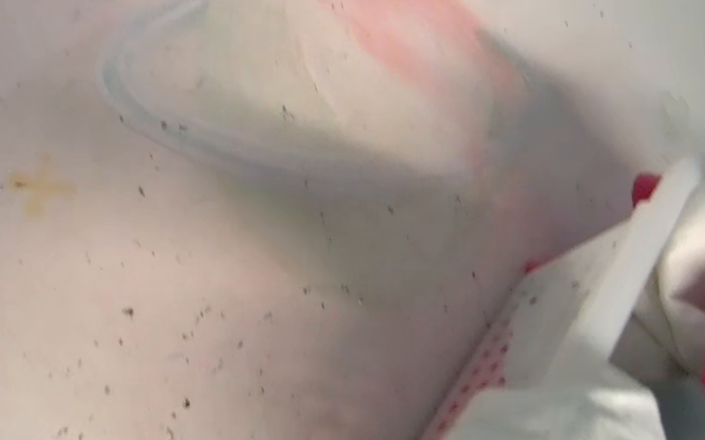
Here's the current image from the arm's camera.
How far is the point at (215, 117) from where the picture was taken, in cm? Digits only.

26.2

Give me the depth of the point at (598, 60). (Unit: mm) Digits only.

445

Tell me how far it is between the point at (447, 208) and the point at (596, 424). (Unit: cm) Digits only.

17.2

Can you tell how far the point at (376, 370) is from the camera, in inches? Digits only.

11.5

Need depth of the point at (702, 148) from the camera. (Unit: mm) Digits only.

505

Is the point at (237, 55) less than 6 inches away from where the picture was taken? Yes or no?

no

